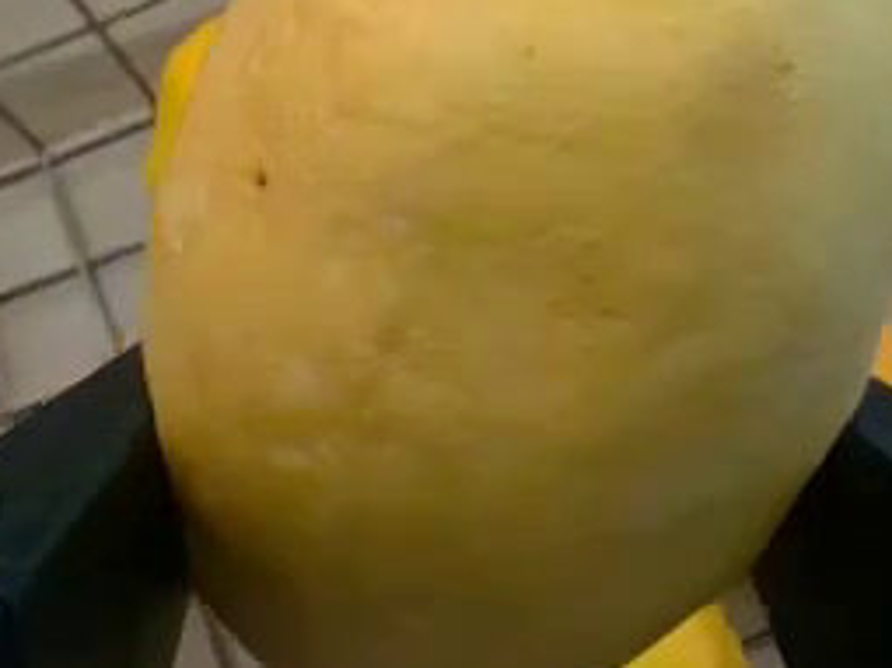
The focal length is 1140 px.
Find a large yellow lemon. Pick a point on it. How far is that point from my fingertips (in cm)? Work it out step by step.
Where the fingertips would meet: at (437, 380), depth ≈ 11.0 cm
Large yellow lemon: at (550, 190), depth ≈ 6.6 cm
Forward = object depth − fingertip depth = 6.6 − 11.0 = -4.4 cm
Right of the fingertips ≈ 0.3 cm
Down from the fingertips ≈ -1.9 cm
Distance = √(forward² + right² + down²) = √((-4.4)² + 0.3² + (-1.9)²) = 4.8 cm
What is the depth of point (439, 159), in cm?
6.7
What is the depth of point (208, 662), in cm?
24.5
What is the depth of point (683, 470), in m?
0.072
